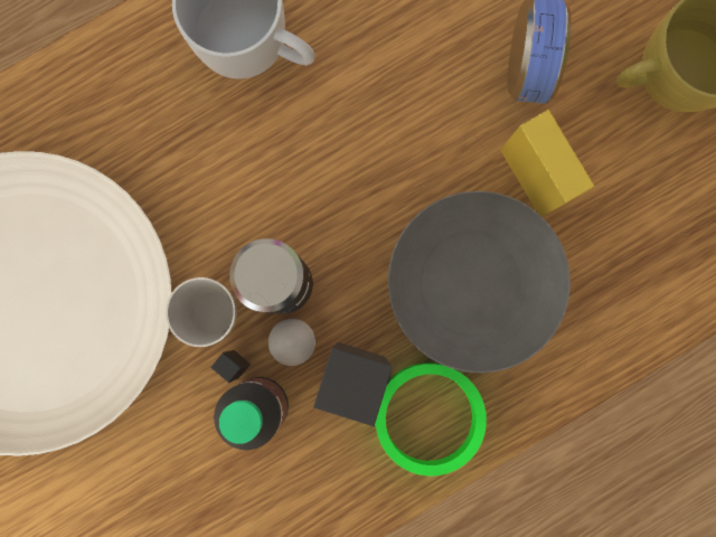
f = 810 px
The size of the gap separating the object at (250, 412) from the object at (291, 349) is 0.7 inches.
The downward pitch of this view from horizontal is 86 degrees.
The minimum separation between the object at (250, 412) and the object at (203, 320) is 1.5 inches.
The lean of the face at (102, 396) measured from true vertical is 70 degrees.
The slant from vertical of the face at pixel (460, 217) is 46 degrees.
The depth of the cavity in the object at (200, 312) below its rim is 2.4 inches.
